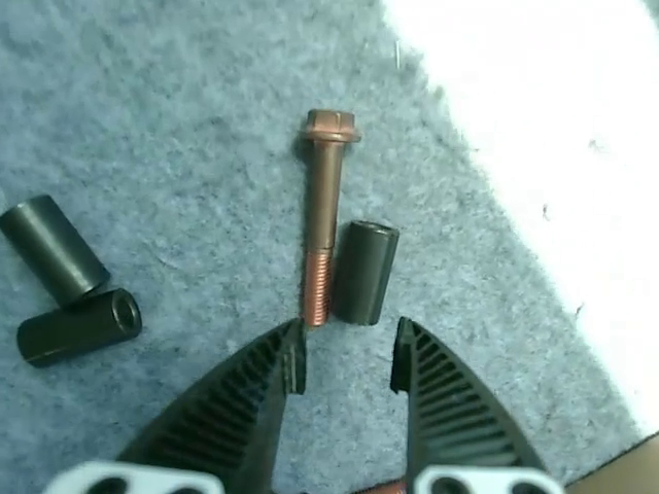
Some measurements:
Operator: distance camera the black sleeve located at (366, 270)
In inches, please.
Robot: roughly 6.2 inches
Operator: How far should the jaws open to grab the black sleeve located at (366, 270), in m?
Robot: roughly 0.019 metres
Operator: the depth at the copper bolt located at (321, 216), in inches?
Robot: roughly 6.3 inches
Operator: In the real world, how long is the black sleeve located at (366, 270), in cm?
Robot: roughly 3.6 centimetres
